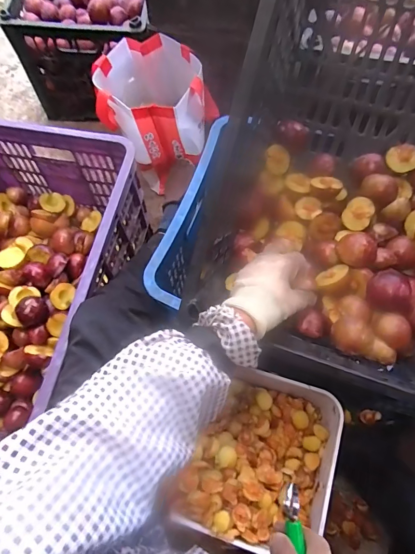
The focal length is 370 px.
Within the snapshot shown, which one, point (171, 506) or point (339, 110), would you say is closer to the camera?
point (171, 506)

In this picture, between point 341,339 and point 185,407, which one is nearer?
point 185,407

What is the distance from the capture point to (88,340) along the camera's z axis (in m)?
0.449

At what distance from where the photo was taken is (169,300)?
52.2 cm

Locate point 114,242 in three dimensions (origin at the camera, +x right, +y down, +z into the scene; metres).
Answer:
(-0.168, -0.061, 0.659)

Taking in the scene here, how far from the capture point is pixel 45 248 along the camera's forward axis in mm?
720

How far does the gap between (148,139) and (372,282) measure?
1.867 ft

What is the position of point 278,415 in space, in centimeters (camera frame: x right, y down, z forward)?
(10.9, 21.3, 56.2)

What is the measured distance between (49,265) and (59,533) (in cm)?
55.5

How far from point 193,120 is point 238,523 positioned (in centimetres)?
73.4

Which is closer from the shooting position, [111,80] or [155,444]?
[155,444]

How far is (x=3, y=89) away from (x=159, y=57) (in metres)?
0.626

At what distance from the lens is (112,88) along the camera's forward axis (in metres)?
0.816

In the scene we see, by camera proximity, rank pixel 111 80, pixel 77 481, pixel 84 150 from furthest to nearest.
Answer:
pixel 111 80, pixel 84 150, pixel 77 481

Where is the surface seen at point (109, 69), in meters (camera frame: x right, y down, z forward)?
(-0.211, -0.446, 0.786)

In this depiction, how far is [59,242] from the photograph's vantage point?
28.72 inches

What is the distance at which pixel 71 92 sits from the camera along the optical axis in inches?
41.79

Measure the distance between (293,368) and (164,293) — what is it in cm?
31.0

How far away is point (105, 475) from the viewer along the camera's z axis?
27.2 cm

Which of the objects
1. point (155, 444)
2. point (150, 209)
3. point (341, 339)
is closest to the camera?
point (155, 444)

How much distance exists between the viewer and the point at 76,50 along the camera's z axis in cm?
88.7

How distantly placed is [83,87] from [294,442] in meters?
1.080

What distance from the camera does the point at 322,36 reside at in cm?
55.8
